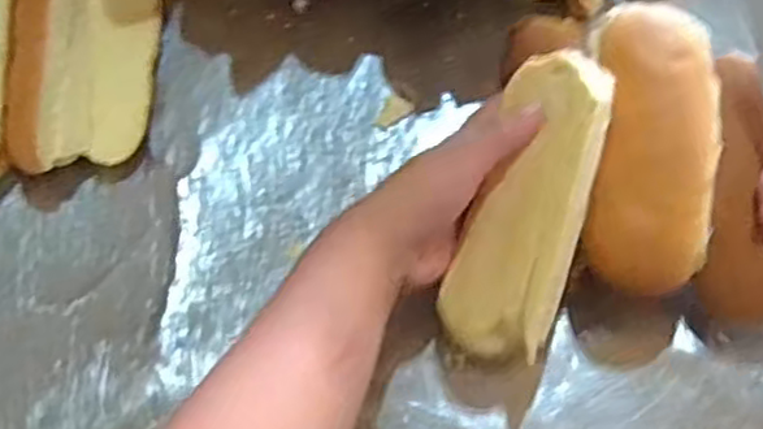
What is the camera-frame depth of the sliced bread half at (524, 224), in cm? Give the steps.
Opposite edges: (578, 50), (479, 359)
Actual size across the line of sight ~ 16.9 cm
Size in the image = sqrt((578 - 479)**2 + (359 - 50)**2) = 324 px
Focal length ~ 840 px
Depth = focal length * actual size / size in the image = 840 * 16.9 / 324 = 43.8 cm
